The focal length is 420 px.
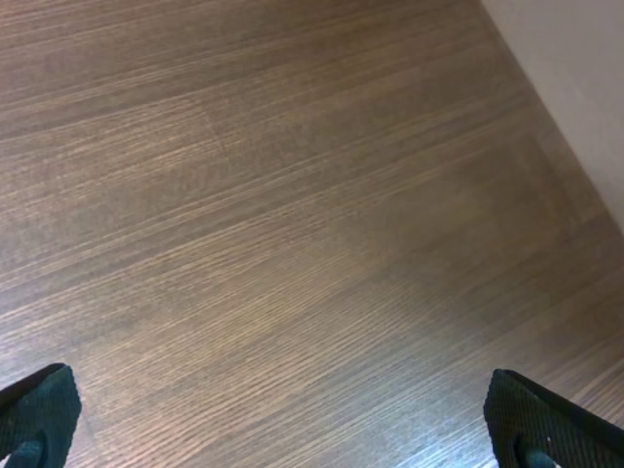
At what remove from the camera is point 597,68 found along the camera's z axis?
15.35 inches

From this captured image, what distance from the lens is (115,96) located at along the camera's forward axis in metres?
0.326

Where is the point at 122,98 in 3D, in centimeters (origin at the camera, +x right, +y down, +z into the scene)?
(-15.2, -10.9, 32.7)

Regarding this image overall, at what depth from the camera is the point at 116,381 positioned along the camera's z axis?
28.3 centimetres

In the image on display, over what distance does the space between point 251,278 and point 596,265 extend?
32.4 cm

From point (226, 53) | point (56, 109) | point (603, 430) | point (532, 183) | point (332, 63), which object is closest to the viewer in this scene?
point (603, 430)

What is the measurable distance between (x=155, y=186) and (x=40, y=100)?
4.36 inches

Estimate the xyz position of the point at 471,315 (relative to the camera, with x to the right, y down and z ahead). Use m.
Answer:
(0.134, 0.069, 0.366)

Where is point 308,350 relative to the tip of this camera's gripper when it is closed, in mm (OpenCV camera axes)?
(4, 54, 229)

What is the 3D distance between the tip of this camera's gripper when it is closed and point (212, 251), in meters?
0.237

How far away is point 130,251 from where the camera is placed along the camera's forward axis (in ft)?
0.997

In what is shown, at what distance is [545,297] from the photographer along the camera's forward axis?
0.390m

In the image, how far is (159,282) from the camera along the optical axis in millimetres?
305

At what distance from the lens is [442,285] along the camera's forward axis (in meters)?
0.366

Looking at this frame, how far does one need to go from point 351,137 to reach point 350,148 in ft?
0.037

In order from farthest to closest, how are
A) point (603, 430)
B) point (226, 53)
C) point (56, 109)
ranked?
1. point (226, 53)
2. point (56, 109)
3. point (603, 430)

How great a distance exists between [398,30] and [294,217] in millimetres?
221

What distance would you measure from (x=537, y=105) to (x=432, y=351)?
274 millimetres

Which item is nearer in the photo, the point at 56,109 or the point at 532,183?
the point at 56,109

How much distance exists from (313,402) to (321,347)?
40mm

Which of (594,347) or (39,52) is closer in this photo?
(39,52)

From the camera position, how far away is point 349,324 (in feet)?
1.104

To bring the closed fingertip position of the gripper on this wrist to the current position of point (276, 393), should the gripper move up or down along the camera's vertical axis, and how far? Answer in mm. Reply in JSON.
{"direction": "down", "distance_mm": 83}

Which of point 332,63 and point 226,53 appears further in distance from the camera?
point 332,63

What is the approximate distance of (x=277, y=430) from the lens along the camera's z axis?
0.304 m

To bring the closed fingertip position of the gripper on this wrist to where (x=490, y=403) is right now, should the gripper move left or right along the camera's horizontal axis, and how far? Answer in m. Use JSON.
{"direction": "right", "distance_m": 0.047}

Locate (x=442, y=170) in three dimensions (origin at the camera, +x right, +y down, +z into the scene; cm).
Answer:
(11.8, -5.7, 39.1)
